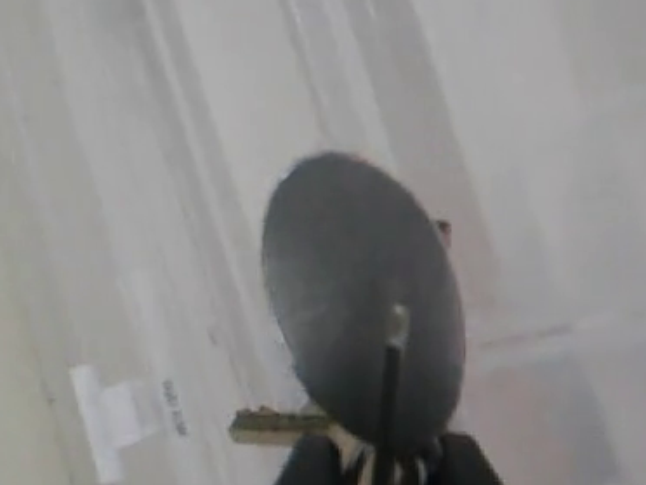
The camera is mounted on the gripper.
depth reading for the surface at [645, 13] ... 25.8 cm
the surface at [643, 145] z distance from camera ... 26.2 cm
depth reading for the surface at [118, 338] ... 26.4 cm
